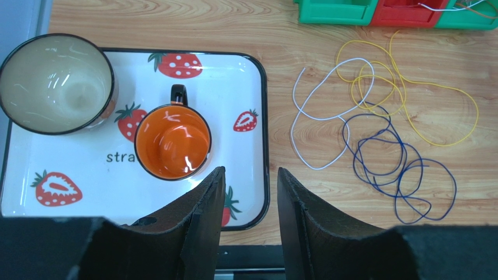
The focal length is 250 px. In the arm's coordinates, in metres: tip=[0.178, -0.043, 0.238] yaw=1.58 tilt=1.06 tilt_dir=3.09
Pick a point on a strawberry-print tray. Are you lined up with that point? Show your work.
Strawberry-print tray: at (251, 88)
Where the gripper would land if it went straight down: (234, 183)
Offset right in the picture ≈ 0.023 m
Offset up in the picture ≈ 0.149 m
Picture right, in the arm's axes = (cos(yaw), sin(yaw)) = (cos(1.58), sin(1.58)) = (-0.009, 1.000)
Picture up, in the arm's axes = (-sin(yaw), cos(yaw)) = (-1.000, -0.009)
Move = offset right * picture right + offset up * picture up = 0.023 * (-0.009, 1.000) + 0.149 * (-1.000, -0.009) = (-0.149, 0.022) m
Target = tip + move = (0.178, -0.043) + (-0.149, 0.022) = (0.029, -0.021) m
Distance to move = sqrt((-0.149)^2 + 0.022^2) = 0.151 m
Lined up (within 0.02 m)? 0.151 >= 0.02, so no
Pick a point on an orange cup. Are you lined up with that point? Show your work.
Orange cup: at (173, 142)
Where the gripper would land if it went straight down: (234, 183)
Offset right in the picture ≈ -0.091 m
Offset up in the picture ≈ 0.058 m
Picture right, in the arm's axes = (cos(yaw), sin(yaw)) = (cos(1.58), sin(1.58)) = (-0.009, 1.000)
Picture up, in the arm's axes = (-sin(yaw), cos(yaw)) = (-1.000, -0.009)
Move = offset right * picture right + offset up * picture up = -0.091 * (-0.009, 1.000) + 0.058 * (-1.000, -0.009) = (-0.057, -0.092) m
Target = tip + move = (0.178, -0.043) + (-0.057, -0.092) = (0.121, -0.135) m
Distance to move = sqrt((-0.057)^2 + (-0.092)^2) = 0.108 m
Lined up (within 0.02 m)? 0.108 >= 0.02, so no
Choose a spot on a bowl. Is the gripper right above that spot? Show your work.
Bowl: at (55, 83)
Where the gripper would land if it went straight down: (234, 183)
Offset right in the picture ≈ -0.246 m
Offset up in the picture ≈ 0.128 m
Picture right, in the arm's axes = (cos(yaw), sin(yaw)) = (cos(1.58), sin(1.58)) = (-0.009, 1.000)
Picture up, in the arm's axes = (-sin(yaw), cos(yaw)) = (-1.000, -0.009)
Move = offset right * picture right + offset up * picture up = -0.246 * (-0.009, 1.000) + 0.128 * (-1.000, -0.009) = (-0.126, -0.247) m
Target = tip + move = (0.178, -0.043) + (-0.126, -0.247) = (0.052, -0.290) m
Distance to move = sqrt((-0.126)^2 + (-0.247)^2) = 0.277 m
Lined up (within 0.02 m)? 0.277 >= 0.02, so no
